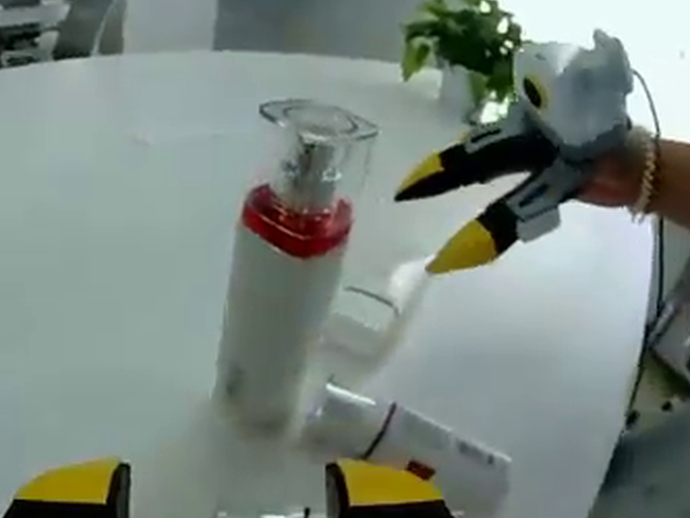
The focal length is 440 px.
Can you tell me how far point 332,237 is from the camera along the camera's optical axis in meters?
0.17

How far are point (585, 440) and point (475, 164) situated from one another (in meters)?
0.23

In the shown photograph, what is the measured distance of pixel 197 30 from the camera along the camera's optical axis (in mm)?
2626

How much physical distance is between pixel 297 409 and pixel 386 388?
6.3 cm

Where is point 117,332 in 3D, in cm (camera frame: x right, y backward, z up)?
(-14.0, -24.5, -4.7)

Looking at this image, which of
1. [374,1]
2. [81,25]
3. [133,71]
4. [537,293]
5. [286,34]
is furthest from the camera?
[286,34]

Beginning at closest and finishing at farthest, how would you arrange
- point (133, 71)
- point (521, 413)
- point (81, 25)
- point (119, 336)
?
point (119, 336) → point (521, 413) → point (133, 71) → point (81, 25)

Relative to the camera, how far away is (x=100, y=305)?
25.7 cm

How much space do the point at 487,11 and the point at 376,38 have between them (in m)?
1.85

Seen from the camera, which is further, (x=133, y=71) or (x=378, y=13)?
(x=378, y=13)

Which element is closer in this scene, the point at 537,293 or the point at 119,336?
the point at 119,336

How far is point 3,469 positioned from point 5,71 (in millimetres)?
935

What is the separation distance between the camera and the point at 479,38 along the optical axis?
0.99 meters

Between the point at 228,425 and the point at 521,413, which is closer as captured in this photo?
the point at 228,425

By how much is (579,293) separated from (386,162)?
1.053ft

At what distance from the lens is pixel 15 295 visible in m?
0.24

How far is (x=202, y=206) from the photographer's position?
0.40 meters

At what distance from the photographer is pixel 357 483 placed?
9.3cm

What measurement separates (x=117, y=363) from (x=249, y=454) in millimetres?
95

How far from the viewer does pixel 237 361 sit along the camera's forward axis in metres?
0.20

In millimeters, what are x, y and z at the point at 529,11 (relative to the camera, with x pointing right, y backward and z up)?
(1148, -2080, 1373)

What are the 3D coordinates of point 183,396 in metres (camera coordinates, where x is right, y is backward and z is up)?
(-0.087, -0.224, -0.078)

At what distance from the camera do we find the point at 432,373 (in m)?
0.30
